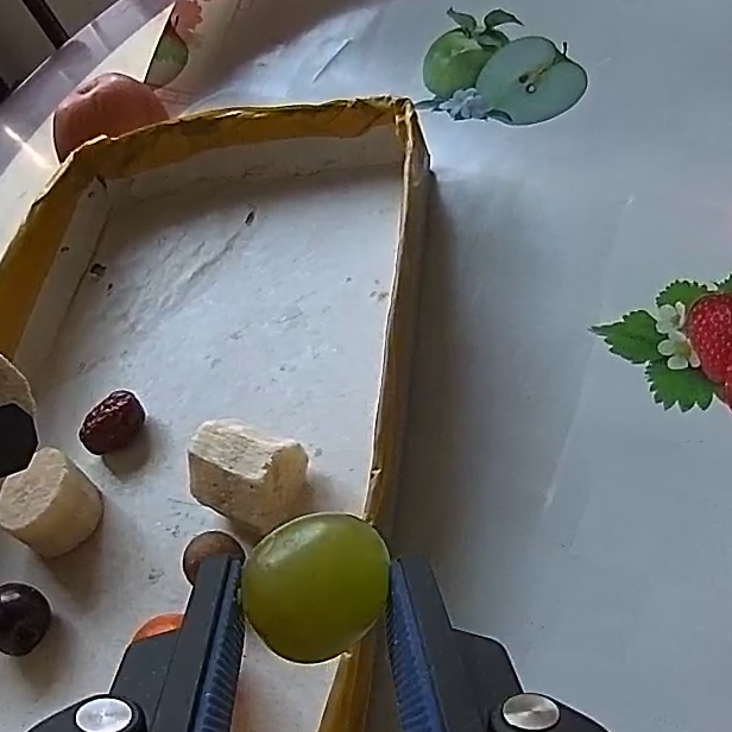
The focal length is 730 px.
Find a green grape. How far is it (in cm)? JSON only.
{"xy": [317, 586], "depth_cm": 12.0}
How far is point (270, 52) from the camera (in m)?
0.421
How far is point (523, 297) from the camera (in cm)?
28.0
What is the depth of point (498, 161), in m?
0.323
